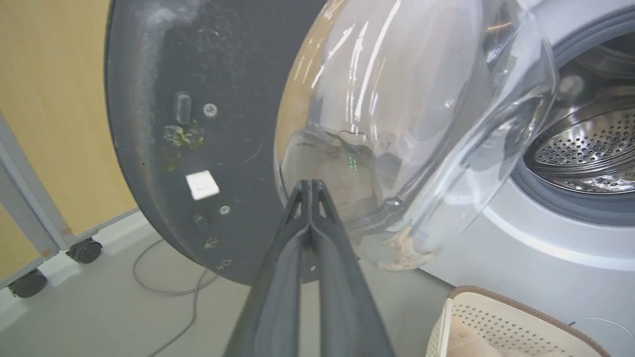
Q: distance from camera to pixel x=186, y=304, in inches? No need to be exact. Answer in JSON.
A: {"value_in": 23}
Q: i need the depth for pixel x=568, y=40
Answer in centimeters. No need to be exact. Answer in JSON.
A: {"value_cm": 33}
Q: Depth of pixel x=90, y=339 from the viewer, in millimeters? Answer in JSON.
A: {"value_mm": 494}
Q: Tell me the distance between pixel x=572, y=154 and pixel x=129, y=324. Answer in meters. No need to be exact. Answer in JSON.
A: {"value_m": 0.95}
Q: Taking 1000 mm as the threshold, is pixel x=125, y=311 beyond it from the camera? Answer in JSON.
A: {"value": false}
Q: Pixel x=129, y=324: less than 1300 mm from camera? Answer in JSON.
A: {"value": true}
